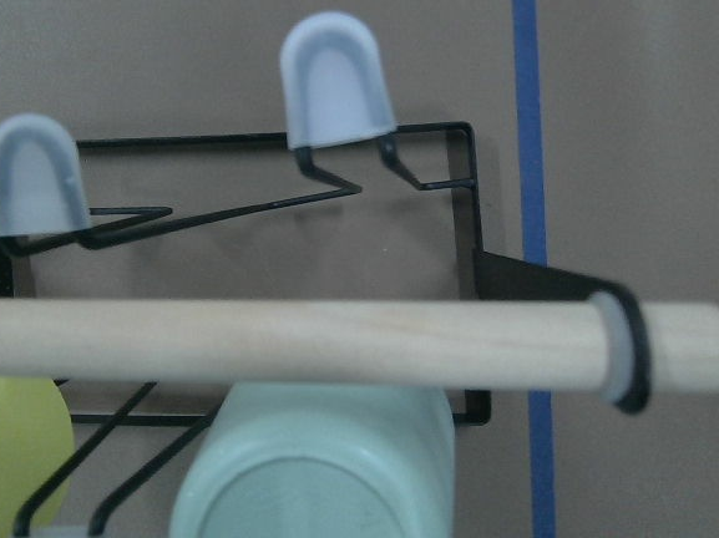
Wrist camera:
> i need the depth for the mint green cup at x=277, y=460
The depth of the mint green cup at x=277, y=460 is 11.8 centimetres.
